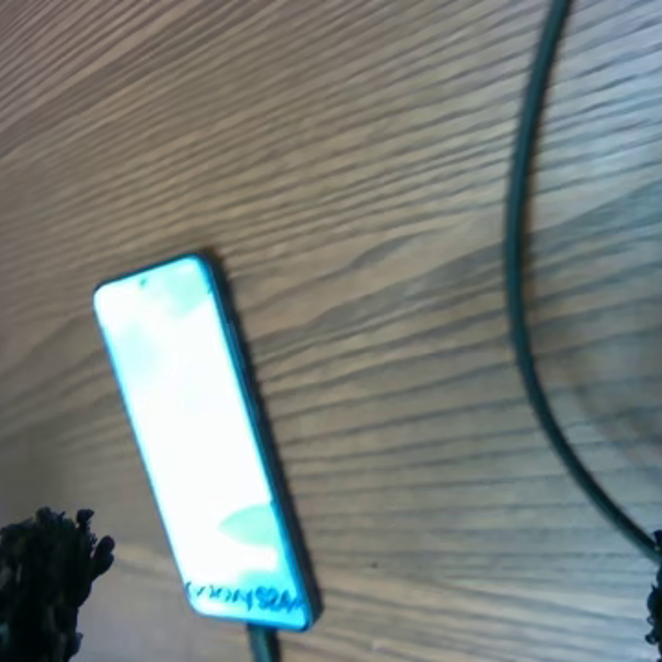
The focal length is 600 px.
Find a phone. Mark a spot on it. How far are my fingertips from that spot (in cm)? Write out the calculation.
Where the fingertips would meet: at (377, 547), depth ≈ 9.5 cm
Phone: at (160, 306), depth ≈ 23.8 cm
Forward = object depth − fingertip depth = 23.8 − 9.5 = 14.3 cm
Right of the fingertips ≈ -8.7 cm
Down from the fingertips ≈ -4.4 cm
Distance = √(forward² + right² + down²) = √(14.3² + (-8.7)² + (-4.4)²) = 17.3 cm
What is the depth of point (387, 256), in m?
0.193
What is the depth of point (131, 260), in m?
0.253
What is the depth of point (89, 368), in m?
0.286
